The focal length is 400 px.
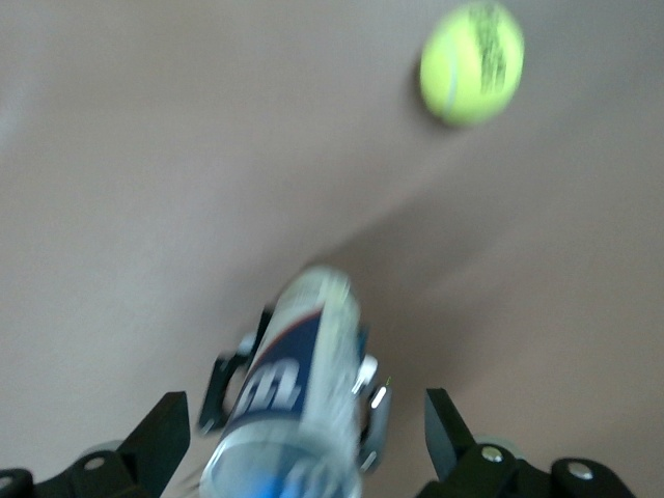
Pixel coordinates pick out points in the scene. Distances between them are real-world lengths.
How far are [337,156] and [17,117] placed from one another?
0.908 ft

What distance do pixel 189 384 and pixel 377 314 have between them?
213 mm

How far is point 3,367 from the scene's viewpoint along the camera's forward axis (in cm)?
43.2

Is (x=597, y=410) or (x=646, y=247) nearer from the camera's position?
(x=646, y=247)

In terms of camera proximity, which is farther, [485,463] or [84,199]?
[84,199]

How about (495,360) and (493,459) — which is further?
(495,360)

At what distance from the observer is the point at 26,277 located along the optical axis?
0.39 meters

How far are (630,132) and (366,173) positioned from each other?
8.40 inches

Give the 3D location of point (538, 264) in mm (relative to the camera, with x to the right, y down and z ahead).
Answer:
(185, 12, 361)

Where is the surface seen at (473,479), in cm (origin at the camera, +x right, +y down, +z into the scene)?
(3.3, 5.4, 9.4)

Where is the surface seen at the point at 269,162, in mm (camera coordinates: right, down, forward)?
(-56, -76, 344)

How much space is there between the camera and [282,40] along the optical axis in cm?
31.2

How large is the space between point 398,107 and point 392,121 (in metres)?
0.01

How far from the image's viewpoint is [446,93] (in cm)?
26.7

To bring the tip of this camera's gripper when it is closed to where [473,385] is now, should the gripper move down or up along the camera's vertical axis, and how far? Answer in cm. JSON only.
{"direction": "down", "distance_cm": 7.8}

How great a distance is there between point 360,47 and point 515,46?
0.371 ft

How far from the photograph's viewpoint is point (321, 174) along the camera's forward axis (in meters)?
0.34

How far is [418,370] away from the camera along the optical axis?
1.325 feet

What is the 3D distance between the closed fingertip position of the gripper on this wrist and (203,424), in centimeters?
14.9

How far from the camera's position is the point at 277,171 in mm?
346

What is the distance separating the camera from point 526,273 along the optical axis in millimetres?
364

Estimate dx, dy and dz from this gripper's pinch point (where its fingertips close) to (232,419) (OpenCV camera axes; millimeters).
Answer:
(-32, 11, 4)

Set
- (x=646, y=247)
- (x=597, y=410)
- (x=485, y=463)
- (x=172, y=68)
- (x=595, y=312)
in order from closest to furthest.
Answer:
1. (x=485, y=463)
2. (x=172, y=68)
3. (x=646, y=247)
4. (x=595, y=312)
5. (x=597, y=410)

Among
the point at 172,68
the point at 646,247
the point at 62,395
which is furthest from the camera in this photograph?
the point at 62,395

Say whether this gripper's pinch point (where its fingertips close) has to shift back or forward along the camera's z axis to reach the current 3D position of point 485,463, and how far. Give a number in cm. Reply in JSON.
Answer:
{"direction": "back", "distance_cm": 6.3}

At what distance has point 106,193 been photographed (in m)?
0.36
